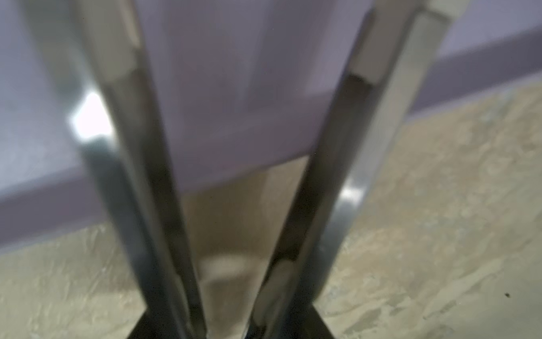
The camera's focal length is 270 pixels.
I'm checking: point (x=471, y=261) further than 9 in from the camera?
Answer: no
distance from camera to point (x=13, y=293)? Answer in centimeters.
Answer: about 8.1 cm
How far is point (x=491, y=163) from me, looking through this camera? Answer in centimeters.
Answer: about 12.9 cm
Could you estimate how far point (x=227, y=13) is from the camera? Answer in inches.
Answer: about 2.4 in
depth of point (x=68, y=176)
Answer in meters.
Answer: about 0.068 m
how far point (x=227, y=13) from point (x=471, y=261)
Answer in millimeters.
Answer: about 175 mm
